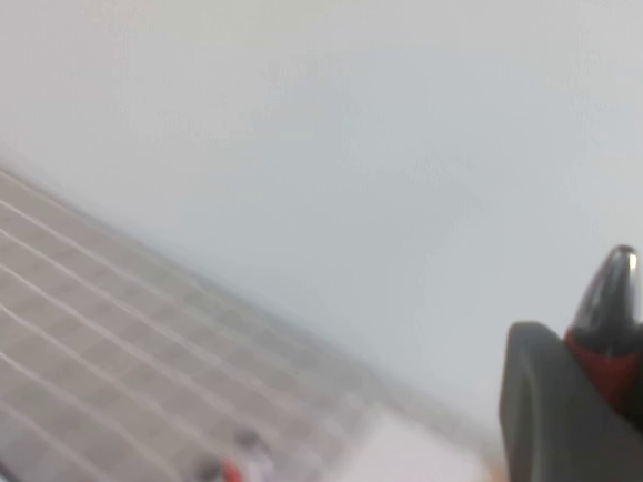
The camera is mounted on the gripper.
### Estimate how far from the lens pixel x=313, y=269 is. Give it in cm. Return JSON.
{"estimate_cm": 61.6}

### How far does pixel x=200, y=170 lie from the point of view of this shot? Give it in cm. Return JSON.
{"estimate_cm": 64.4}

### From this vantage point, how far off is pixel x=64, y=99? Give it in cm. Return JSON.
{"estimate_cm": 71.4}

